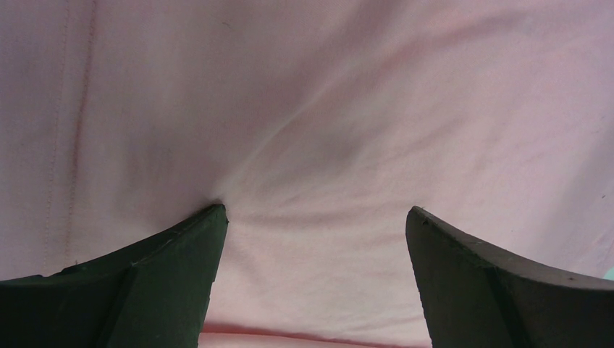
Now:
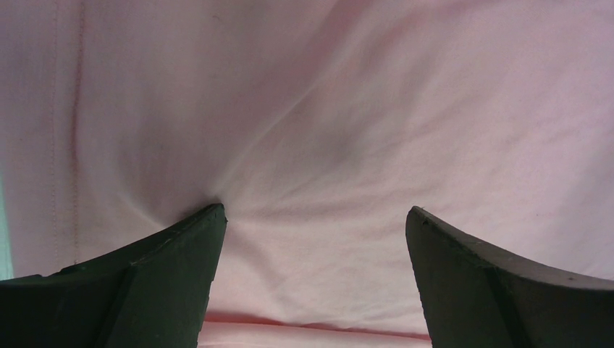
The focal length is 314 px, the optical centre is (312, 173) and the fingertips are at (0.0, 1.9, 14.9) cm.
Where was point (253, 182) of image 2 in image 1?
[255, 187]
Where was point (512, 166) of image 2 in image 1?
[496, 183]
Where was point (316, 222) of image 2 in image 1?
[310, 230]
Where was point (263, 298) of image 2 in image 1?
[252, 307]
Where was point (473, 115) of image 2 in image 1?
[462, 134]
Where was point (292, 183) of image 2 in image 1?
[292, 191]
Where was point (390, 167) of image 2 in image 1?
[384, 180]
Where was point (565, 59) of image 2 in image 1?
[542, 86]
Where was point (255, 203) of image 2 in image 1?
[254, 209]
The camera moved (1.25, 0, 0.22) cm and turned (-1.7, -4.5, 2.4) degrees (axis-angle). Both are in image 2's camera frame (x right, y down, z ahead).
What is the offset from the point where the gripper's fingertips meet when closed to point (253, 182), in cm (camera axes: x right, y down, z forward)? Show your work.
Same point in image 1: (255, 187)
Lens distortion: small
Without the rotation = (255, 187) rotated by (1.7, 4.5, -2.4) degrees = (281, 179)
Disparity in x = 281 − 253 = 28 px
Pixels from centre = 281 − 312 = -31 px
Depth = (focal length × move right − pixels from centre × move ahead) / disparity = (314 × 1.25 − (-31) × 0.22) / 28 = (392.5 − (-6.82)) / 28 = 399.32 / 28 = 14.3 cm
Right of the camera = (x − centre x) × depth / focal length = (253 − 312) × 14.3 / 314 = -2.7 cm
Down from the camera = (y − centre y) × depth / focal length = (182 − 173) × 14.3 / 314 = 0.4 cm
Offset = (right, down, depth) − fingertips = (-2.7, 0.4, 14.3) − (0.0, 1.9, 14.9) = (-2.7, -1.5, -0.6) cm
Between the fingers? maybe
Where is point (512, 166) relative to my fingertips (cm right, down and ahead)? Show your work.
Same point in image 1: (496, 183)
Lens distortion: small, but there's too little parallax to triangulate reliably
Estimated depth ≈ 22.0 cm
Right of the camera ≈ 14.2 cm
Down from the camera ≈ -0.5 cm
Offset = (right, down, depth) − fingertips = (14.2, -0.5, 22.0) − (0.0, 1.9, 14.9) = (14.2, -2.4, 7.1) cm
Between the fingers? no
